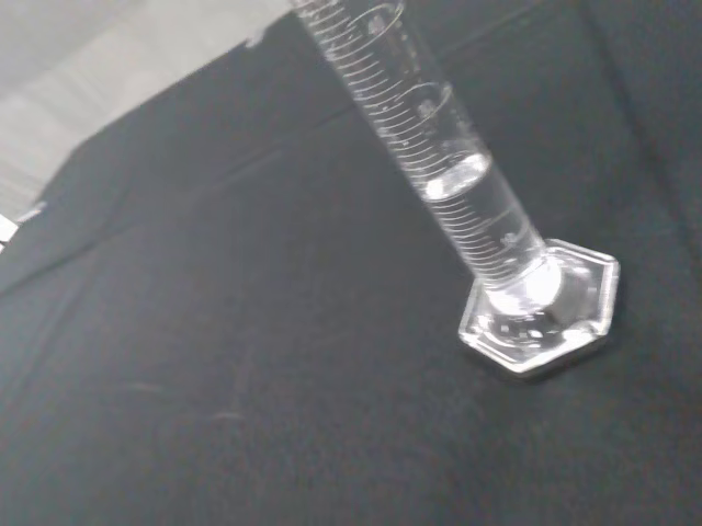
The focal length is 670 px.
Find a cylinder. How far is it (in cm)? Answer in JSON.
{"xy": [369, 41], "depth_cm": 18.6}
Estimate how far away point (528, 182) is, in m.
0.32
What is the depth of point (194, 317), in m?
0.41
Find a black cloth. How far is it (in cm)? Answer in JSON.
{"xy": [235, 293], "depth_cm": 40.5}
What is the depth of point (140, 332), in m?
0.44
